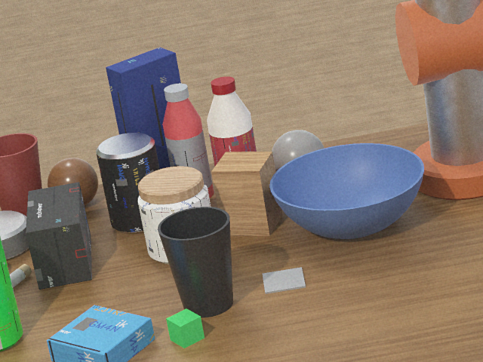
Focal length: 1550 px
Question: Say the depth of the cup located at (18,170).
Answer: Somewhere near 1.99 m.

Question: From where this photo was taken, how far away is the cube located at (185,328)?
Answer: 1.66 m, roughly.

Question: Work out how far the can located at (125,176) is from the camera's viewpoint.
Answer: It's about 1.91 m away.

Question: Which is farther out, pixel (183,49) or the box located at (101,337)?
Answer: It's pixel (183,49).

Question: Which is the more faraway one, pixel (42,180) or pixel (24,191)?
Answer: I'd go with pixel (42,180).

